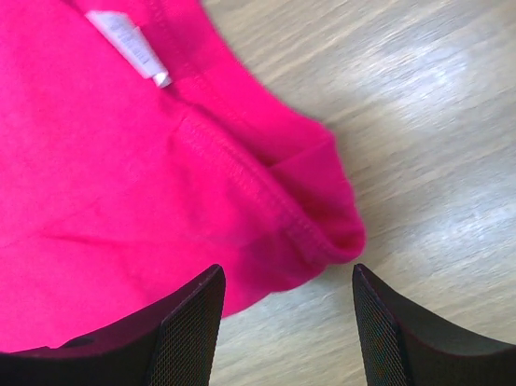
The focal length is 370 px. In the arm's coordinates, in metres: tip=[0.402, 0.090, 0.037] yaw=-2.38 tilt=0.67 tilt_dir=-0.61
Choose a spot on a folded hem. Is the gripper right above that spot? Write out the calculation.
Folded hem: pixel (297, 221)
Spot straight below the gripper: (292, 263)
Gap right in the picture: about 0.004 m
Gap up in the picture: about 0.020 m
Picture right, in the arm's axes = (cos(yaw), sin(yaw)) = (cos(-2.38), sin(-2.38)) = (-0.724, -0.690)
Picture up, in the arm's axes = (-sin(yaw), cos(yaw)) = (0.690, -0.724)
Move = gap right * picture right + gap up * picture up = 0.004 * (-0.724, -0.690) + 0.020 * (0.690, -0.724) = (0.011, -0.017) m
Target = tip + move = (0.402, 0.090) + (0.011, -0.017) = (0.413, 0.073) m
Length of the move = sqrt(0.011^2 + (-0.017)^2) = 0.02025 m
Lined up (within 0.02 m)? 0.02025 >= 0.02, so no
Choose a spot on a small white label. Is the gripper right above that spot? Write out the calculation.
Small white label: pixel (130, 47)
Spot straight below the gripper: (292, 263)
Gap right in the picture: about -0.062 m
Gap up in the picture: about 0.089 m
Picture right, in the arm's axes = (cos(yaw), sin(yaw)) = (cos(-2.38), sin(-2.38)) = (-0.724, -0.690)
Picture up, in the arm's axes = (-sin(yaw), cos(yaw)) = (0.690, -0.724)
Move = gap right * picture right + gap up * picture up = -0.062 * (-0.724, -0.690) + 0.089 * (0.690, -0.724) = (0.106, -0.022) m
Target = tip + move = (0.402, 0.090) + (0.106, -0.022) = (0.508, 0.068) m
Length of the move = sqrt(0.106^2 + (-0.022)^2) = 0.108 m
Lined up (within 0.02 m)? 0.108 >= 0.02, so no
